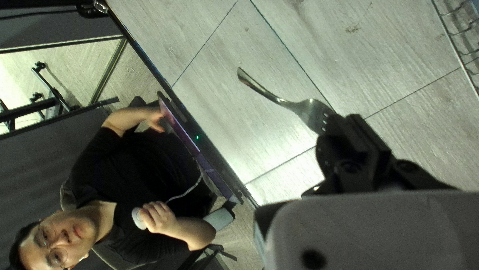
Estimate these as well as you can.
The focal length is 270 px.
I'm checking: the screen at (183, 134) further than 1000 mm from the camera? No.
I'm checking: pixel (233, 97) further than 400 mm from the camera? Yes.
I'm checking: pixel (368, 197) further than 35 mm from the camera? Yes.
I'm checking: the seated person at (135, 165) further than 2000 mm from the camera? No.
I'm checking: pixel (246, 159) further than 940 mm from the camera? No.
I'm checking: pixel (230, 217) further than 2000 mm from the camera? No.
